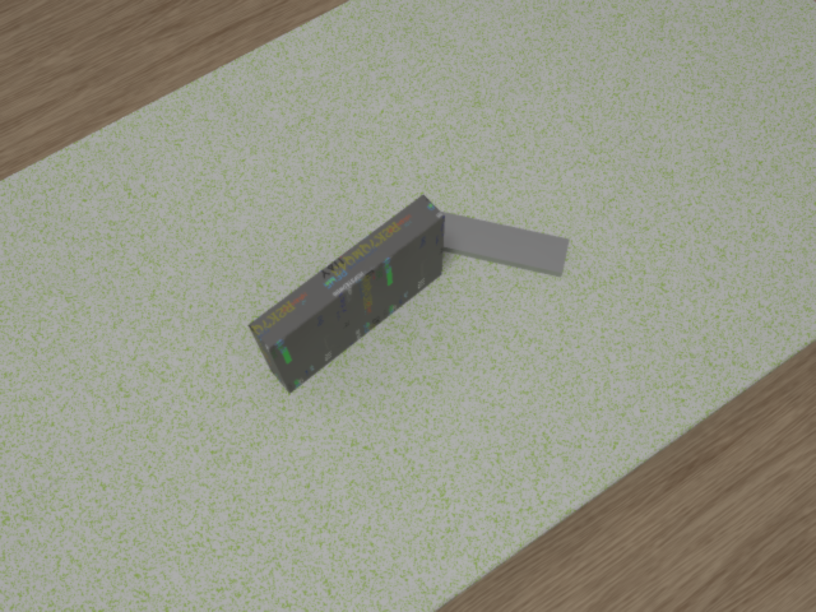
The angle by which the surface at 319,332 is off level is 90°.
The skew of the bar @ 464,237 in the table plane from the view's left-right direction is 14°.
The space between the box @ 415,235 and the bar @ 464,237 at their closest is 0.8 cm.
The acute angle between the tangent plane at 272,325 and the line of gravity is 90°.
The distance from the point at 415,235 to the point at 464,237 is 11.1 cm.
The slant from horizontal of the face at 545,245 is 0°.
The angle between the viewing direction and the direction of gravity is 23°.
